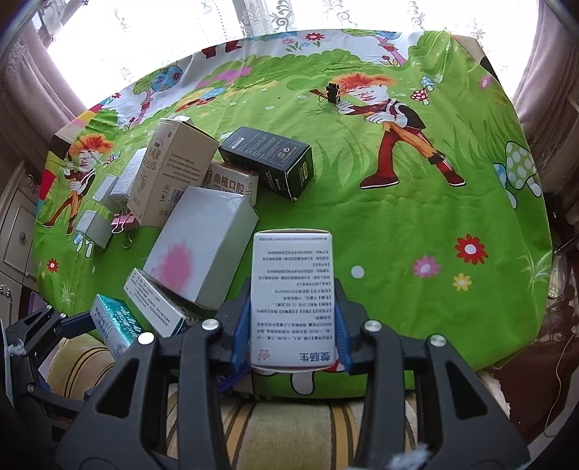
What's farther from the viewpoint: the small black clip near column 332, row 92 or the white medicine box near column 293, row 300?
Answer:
The small black clip.
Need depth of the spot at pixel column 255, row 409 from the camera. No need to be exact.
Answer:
11 cm.
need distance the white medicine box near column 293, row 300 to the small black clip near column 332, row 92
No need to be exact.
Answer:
28 cm.
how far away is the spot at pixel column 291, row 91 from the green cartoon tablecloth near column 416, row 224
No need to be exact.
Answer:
28 cm.
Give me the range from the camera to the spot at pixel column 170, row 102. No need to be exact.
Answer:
41 cm.
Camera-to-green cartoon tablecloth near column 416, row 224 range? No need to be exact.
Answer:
17 cm.
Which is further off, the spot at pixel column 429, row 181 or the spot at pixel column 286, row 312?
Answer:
The spot at pixel column 429, row 181.
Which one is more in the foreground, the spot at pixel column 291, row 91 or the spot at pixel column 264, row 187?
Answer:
The spot at pixel column 264, row 187.
